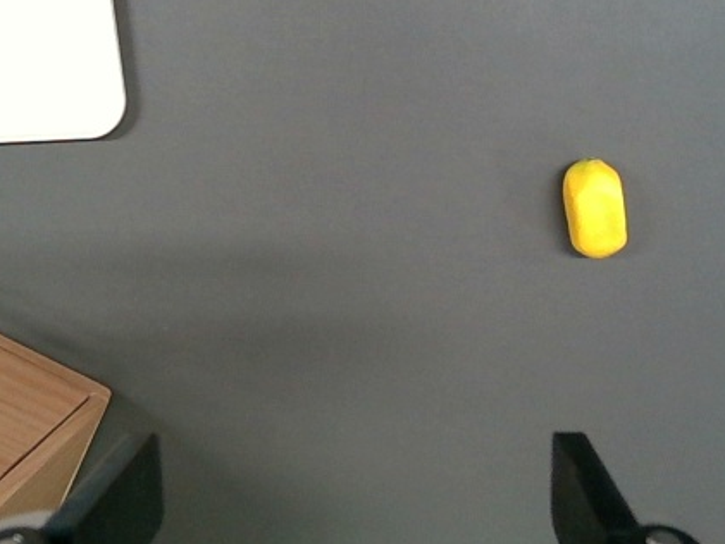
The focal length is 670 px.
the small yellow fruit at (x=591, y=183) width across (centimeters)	4
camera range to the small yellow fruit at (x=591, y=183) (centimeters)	52
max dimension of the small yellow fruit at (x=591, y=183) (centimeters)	8
